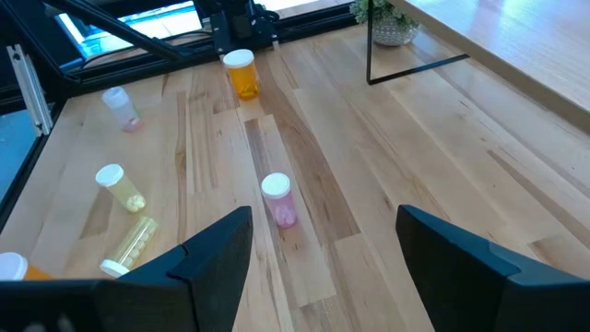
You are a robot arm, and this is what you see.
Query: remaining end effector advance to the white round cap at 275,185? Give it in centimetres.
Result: 15.6 centimetres.
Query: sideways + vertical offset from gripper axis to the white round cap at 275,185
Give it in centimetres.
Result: 3.5 centimetres left / 5.8 centimetres down.
